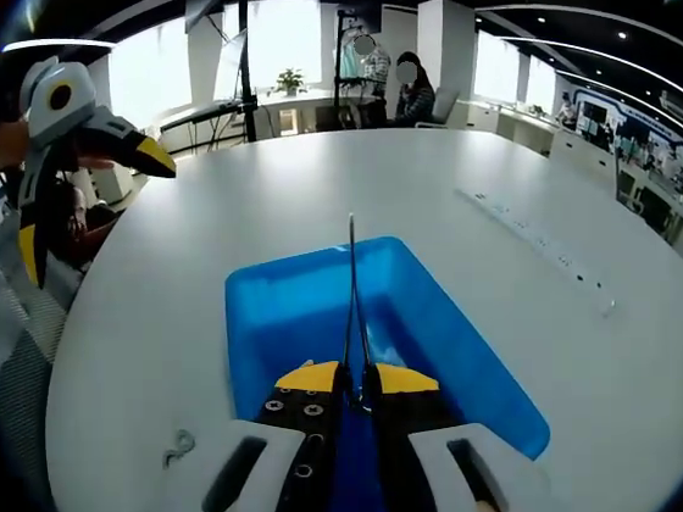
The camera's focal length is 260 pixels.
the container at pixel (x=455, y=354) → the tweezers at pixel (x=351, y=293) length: 9 cm
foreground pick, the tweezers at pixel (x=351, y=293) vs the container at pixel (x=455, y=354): the container
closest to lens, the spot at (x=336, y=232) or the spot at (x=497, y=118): the spot at (x=336, y=232)
